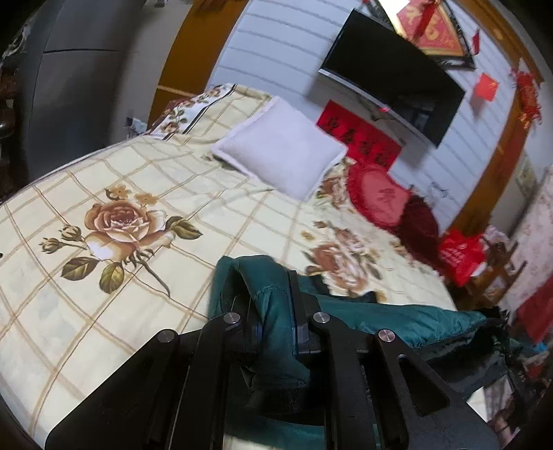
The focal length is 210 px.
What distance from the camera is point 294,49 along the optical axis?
79.8 centimetres

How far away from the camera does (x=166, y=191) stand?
0.45m

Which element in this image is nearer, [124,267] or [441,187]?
[124,267]

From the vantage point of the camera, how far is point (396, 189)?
3.379 ft

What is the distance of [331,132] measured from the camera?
39.91 inches

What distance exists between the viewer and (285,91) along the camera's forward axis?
93.3 cm

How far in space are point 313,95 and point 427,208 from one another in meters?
0.96

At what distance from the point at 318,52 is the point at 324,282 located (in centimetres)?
106.4

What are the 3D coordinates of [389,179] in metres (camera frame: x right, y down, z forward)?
(0.633, -0.261, 1.032)

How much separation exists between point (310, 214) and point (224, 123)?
0.50 m

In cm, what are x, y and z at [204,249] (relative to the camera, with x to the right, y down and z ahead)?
(-12.7, 3.9, 37.2)

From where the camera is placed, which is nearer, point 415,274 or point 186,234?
point 186,234

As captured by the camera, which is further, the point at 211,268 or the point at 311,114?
the point at 311,114

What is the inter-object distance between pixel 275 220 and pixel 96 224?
423 millimetres

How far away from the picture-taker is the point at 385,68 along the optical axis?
0.69 meters

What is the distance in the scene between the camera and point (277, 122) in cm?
73.9

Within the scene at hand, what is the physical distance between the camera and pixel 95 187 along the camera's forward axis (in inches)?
13.39

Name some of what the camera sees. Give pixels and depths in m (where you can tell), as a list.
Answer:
- wall-mounted television (390, 77): 0.710 m
- coat (276, 312): 0.094 m
- white pillow (280, 145): 0.722 m
- bed (69, 276)
